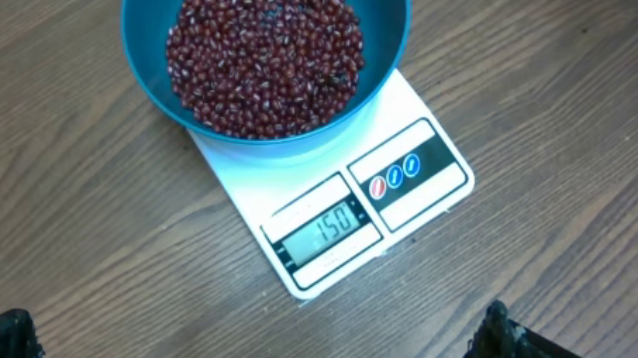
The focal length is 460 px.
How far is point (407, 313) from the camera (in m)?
0.314
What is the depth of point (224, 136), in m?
0.271
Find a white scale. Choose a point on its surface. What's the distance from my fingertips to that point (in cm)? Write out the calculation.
Where the fingertips would meet: at (257, 337), depth ≈ 9.5 cm
White scale: at (334, 192), depth ≈ 31.9 cm
Ahead = object depth − fingertip depth = 31.9 − 9.5 = 22.4 cm
Right of the fingertips ≈ 5.1 cm
Down from the fingertips ≈ -2.2 cm
Total distance = √(ahead² + right² + down²) = √(22.4² + 5.1² + (-2.2)²) = 23.1 cm
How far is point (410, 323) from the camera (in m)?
0.313
